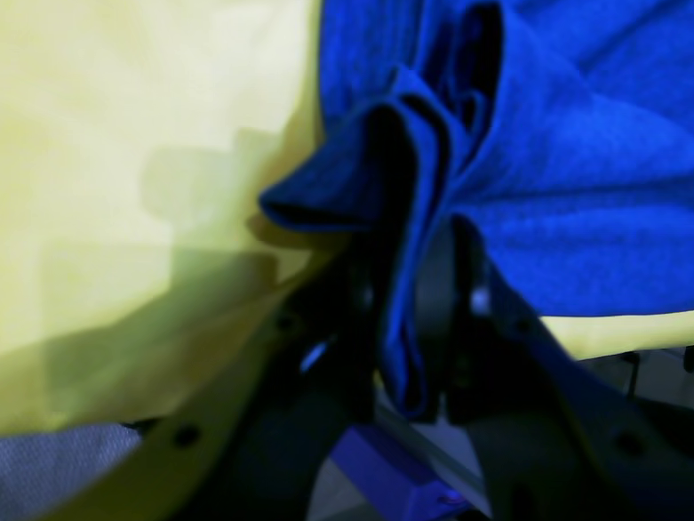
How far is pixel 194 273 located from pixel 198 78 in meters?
0.040

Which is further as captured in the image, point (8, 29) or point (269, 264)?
point (269, 264)

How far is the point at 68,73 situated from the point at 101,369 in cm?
5.7

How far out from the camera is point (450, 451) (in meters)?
0.301

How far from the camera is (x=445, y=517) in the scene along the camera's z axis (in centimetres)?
33.1

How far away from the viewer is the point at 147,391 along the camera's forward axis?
0.114m

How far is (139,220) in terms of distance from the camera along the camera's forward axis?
0.103 metres

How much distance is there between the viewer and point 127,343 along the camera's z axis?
0.109 meters

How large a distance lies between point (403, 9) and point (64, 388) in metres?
0.111

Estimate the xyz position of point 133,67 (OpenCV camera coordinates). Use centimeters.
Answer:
(-3.7, -3.5, 9.5)

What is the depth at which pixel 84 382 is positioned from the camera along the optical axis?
107 millimetres

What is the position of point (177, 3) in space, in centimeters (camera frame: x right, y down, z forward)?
(-3.0, -4.6, 9.5)

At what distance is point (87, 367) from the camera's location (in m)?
0.106

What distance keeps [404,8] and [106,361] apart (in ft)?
0.338

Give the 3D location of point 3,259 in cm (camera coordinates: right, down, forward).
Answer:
(-5.9, 0.0, 9.4)

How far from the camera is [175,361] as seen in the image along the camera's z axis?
115 mm

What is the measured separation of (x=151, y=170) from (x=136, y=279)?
2.2 centimetres

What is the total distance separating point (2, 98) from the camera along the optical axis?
87 millimetres
